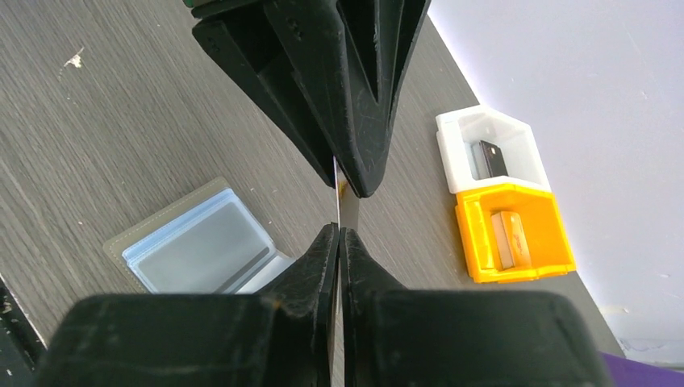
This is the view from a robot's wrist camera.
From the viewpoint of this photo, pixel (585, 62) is 56.9 centimeters away.
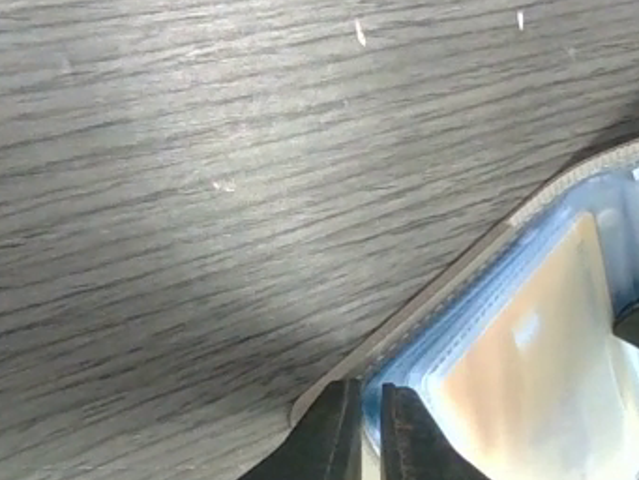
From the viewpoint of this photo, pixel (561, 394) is 17.8 centimeters away.
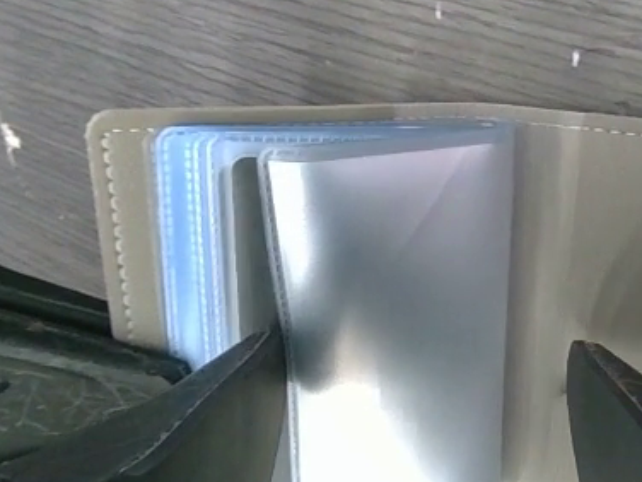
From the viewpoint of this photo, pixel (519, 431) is 17.1 centimeters away.
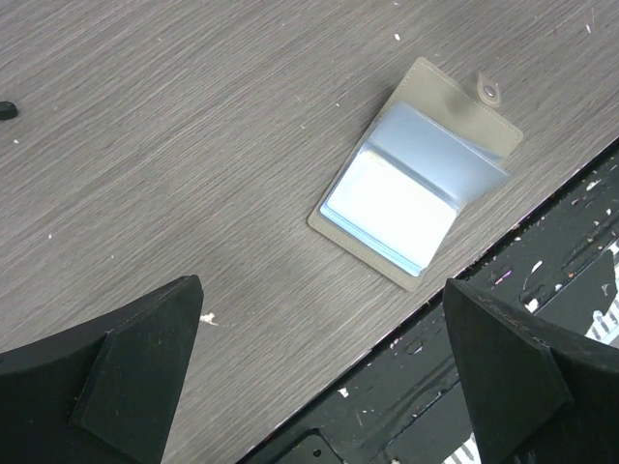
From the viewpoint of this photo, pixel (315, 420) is 32.3 centimeters away.
